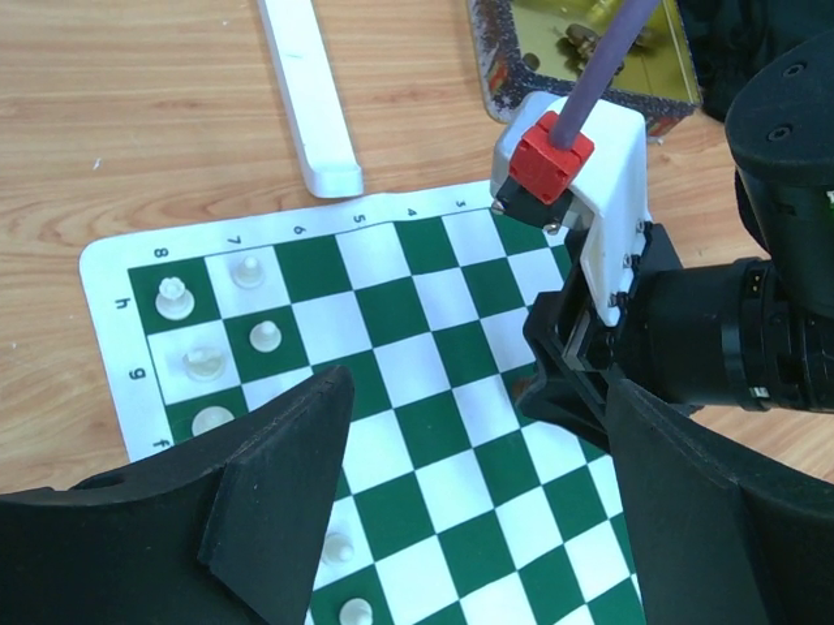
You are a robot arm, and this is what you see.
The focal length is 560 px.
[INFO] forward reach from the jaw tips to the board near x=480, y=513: 1.6 inches
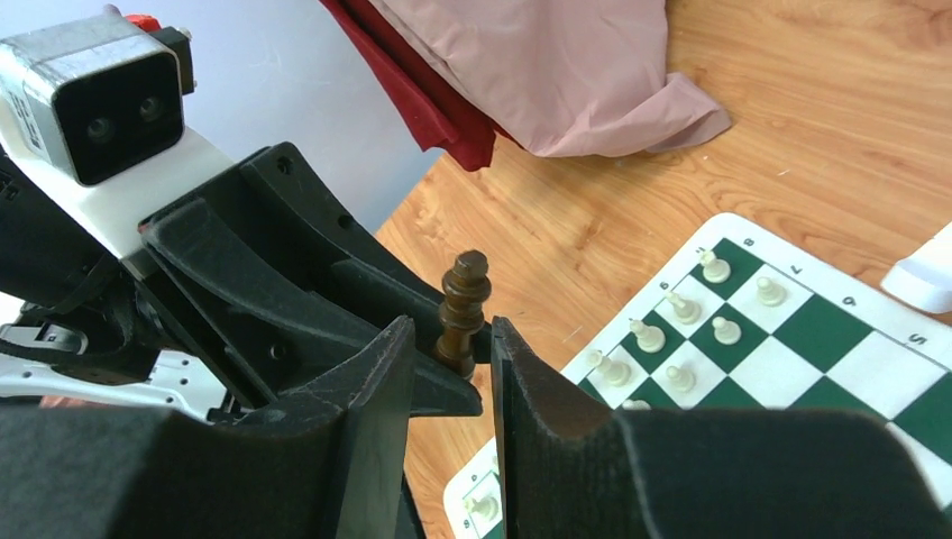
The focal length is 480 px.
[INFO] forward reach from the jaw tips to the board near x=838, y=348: 2.5 inches
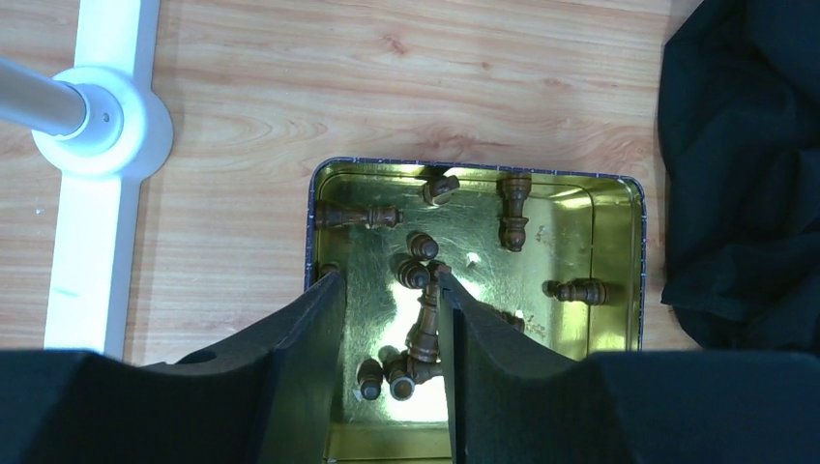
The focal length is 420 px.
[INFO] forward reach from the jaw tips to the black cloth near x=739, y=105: 5.2 inches
